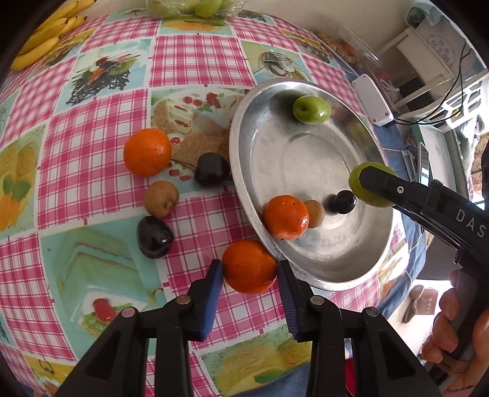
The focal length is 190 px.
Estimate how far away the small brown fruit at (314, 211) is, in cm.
17.6
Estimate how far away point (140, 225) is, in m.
0.11
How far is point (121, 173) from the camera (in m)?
0.13
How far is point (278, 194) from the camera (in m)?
0.17
